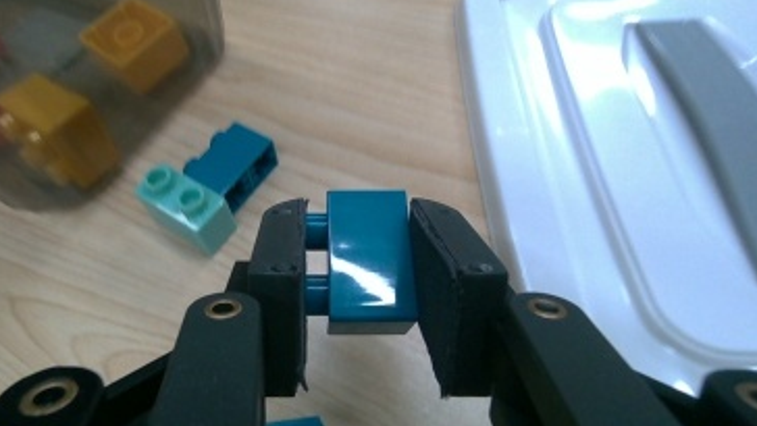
How big is the teal plastic brick near (188, 208) along its longest side?
I'd say 36 millimeters.

How wide does the hand have to open to take the blue block near (231, 169)?
roughly 24 millimeters

